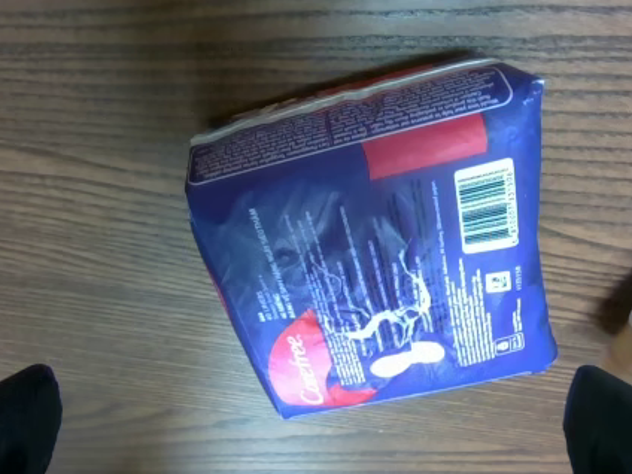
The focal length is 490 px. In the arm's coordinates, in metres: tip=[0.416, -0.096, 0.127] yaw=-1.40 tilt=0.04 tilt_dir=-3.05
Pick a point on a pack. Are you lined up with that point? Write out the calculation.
Pack: pixel (362, 188)
Spot straight below the gripper: (301, 216)
Error right in the image ≈ 0.020 m
Error up in the image ≈ 0.011 m
Image right, in the arm's axes = (cos(yaw), sin(yaw)) = (cos(-1.40), sin(-1.40)) = (0.170, -0.985)
Image up, in the arm's axes = (-sin(yaw), cos(yaw)) = (0.985, 0.170)
Move = error right × image right + error up × image up = 0.020 × (0.170, -0.985) + 0.011 × (0.985, 0.170) = (0.014, -0.018) m
Goal = tip + move = (0.416, -0.096) + (0.014, -0.018) = (0.430, -0.114) m
Distance to move = √(0.014² + (-0.018)²) = 0.023 m
Lined up (within 0.02 m)? 0.023 ≥ 0.02, so no
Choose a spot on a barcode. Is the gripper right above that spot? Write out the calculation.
Barcode: pixel (485, 182)
Spot straight below the gripper: (301, 216)
Error right in the image ≈ 0.059 m
Error up in the image ≈ 0.012 m
Image right, in the arm's axes = (cos(yaw), sin(yaw)) = (cos(-1.40), sin(-1.40)) = (0.170, -0.985)
Image up, in the arm's axes = (-sin(yaw), cos(yaw)) = (0.985, 0.170)
Move = error right × image right + error up × image up = 0.059 × (0.170, -0.985) + 0.012 × (0.985, 0.170) = (0.022, -0.056) m
Goal = tip + move = (0.416, -0.096) + (0.022, -0.056) = (0.438, -0.152) m
Distance to move = √(0.022² + (-0.056)²) = 0.060 m
Lined up (within 0.02 m)? 0.060 ≥ 0.02, so no
